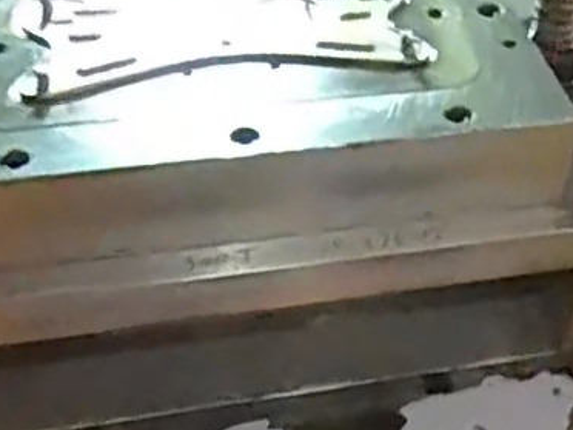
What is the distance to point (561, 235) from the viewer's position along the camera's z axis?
65.8 centimetres

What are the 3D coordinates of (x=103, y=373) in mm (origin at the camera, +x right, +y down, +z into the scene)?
(-153, 135, 750)

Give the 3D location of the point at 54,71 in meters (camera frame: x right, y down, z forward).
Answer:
(-0.164, -0.101, 0.650)

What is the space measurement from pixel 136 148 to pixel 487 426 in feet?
0.992

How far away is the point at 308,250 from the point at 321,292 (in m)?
0.037

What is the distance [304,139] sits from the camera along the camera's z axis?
0.603 m

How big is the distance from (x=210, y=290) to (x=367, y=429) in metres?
0.226

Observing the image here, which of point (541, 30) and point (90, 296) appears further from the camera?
point (541, 30)

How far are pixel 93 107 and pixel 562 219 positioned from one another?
0.357 meters

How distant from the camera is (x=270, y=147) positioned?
598 millimetres

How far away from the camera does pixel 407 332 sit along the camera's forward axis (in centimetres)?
78.6

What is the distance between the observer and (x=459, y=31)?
70.0cm

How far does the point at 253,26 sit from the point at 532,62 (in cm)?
21.8

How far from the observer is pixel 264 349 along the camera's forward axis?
0.780 meters

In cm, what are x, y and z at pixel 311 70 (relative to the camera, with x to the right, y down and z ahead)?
(2.0, -10.7, 66.5)

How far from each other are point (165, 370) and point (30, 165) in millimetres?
250

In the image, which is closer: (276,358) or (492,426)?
(492,426)

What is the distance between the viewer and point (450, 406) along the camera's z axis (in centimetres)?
59.9

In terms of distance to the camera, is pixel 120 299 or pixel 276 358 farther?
pixel 276 358

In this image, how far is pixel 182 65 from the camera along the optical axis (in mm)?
676

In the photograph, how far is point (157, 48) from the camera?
684mm
